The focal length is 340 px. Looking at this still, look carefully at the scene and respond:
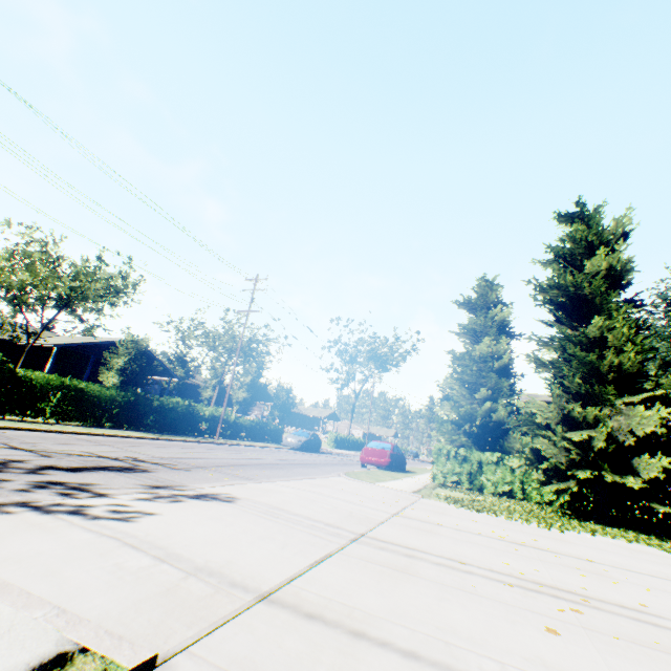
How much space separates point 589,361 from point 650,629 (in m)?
10.1

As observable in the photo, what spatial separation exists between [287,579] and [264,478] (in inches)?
245

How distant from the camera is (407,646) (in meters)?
2.39

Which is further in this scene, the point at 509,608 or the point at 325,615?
the point at 509,608

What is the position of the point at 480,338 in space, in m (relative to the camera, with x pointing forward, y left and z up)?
(19.03, -8.24, -0.15)

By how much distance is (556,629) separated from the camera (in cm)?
302

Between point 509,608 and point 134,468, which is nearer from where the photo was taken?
point 509,608

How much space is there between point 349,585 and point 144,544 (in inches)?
80.4

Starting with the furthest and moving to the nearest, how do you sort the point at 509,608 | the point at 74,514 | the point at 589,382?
the point at 589,382, the point at 74,514, the point at 509,608

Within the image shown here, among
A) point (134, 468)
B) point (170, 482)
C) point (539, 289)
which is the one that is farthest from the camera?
point (539, 289)

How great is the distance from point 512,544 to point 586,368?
827cm

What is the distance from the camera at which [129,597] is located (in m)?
2.39

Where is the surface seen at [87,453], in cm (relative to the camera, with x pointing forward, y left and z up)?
(854, 631, -300)

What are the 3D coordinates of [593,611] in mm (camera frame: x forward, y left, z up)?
(3578, -2756, -2946)

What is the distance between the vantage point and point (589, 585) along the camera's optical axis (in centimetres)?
445

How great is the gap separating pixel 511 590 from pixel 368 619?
215 cm

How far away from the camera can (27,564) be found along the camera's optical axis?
8.34ft

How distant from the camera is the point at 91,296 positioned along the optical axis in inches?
754

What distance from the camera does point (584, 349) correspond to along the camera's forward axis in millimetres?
11930

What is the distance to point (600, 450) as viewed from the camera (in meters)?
10.3

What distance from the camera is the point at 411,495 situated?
412 inches

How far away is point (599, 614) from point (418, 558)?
190cm
